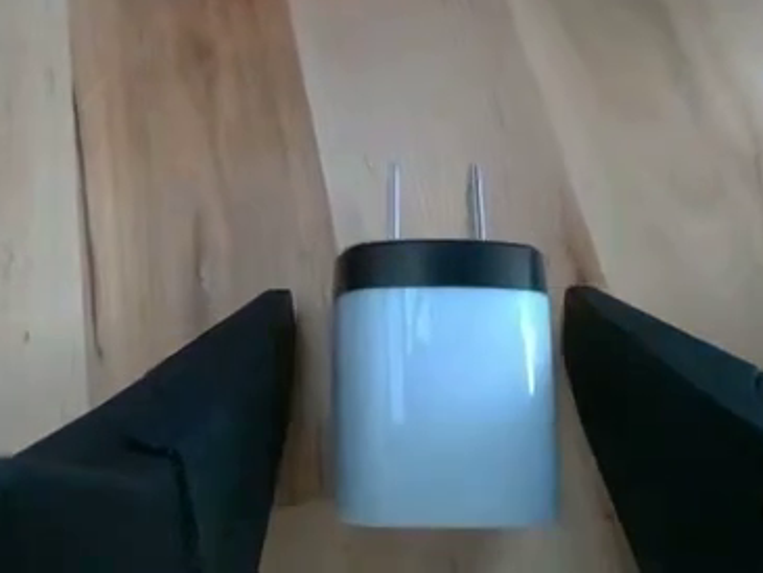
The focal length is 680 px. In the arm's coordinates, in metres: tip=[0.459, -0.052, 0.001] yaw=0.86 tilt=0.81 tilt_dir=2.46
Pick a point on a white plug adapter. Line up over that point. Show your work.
White plug adapter: at (446, 396)
Going straight down, the gripper lands at: (442, 313)
Gap right in the picture: about -0.002 m
Gap up in the picture: about -0.018 m
Picture right, in the arm's axes = (cos(yaw), sin(yaw)) = (cos(0.86), sin(0.86)) = (0.652, 0.758)
Picture up, in the arm's axes = (-sin(yaw), cos(yaw)) = (-0.758, 0.652)
Move = gap right * picture right + gap up * picture up = -0.002 * (0.652, 0.758) + (-0.018) * (-0.758, 0.652) = (0.012, -0.013) m
Target = tip + move = (0.459, -0.052) + (0.012, -0.013) = (0.471, -0.065) m
Length of the move = sqrt(0.012^2 + (-0.013)^2) = 0.018 m
Lined up to begin with (within 0.02 m)? 0.018 < 0.02, so yes
